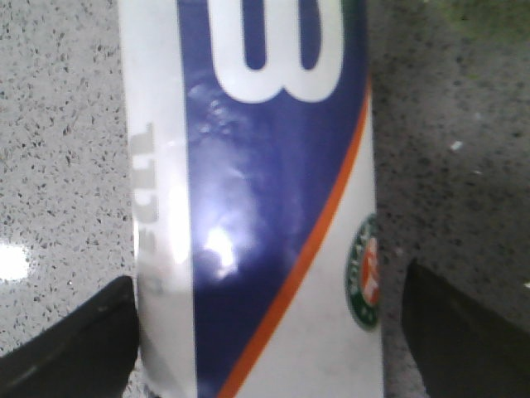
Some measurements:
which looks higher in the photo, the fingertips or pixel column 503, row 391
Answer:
the fingertips
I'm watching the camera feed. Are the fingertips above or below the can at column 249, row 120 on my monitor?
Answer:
below
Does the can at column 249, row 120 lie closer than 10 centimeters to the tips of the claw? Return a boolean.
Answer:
true
